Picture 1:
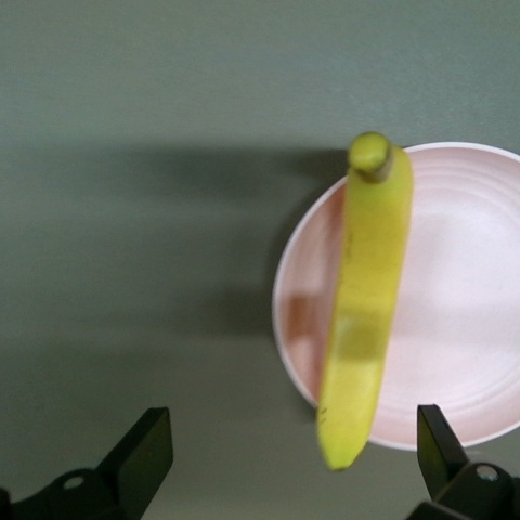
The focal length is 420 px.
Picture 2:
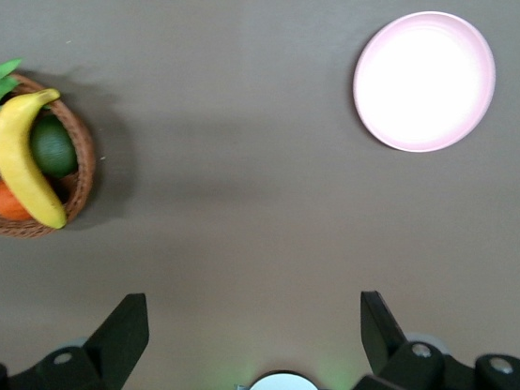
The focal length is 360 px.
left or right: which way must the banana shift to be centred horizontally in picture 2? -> Right
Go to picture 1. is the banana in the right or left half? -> Right
